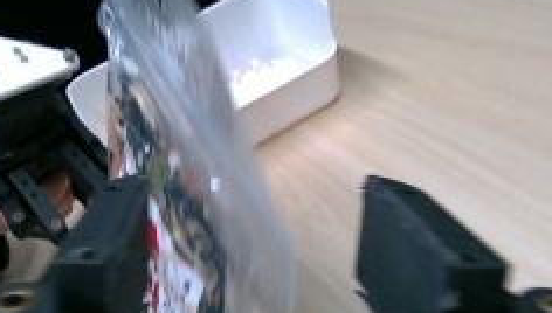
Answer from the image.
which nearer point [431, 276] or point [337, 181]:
point [431, 276]
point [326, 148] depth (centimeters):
43.0
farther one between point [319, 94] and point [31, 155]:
point [319, 94]
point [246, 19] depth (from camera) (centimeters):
57.1
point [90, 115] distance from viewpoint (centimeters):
50.2
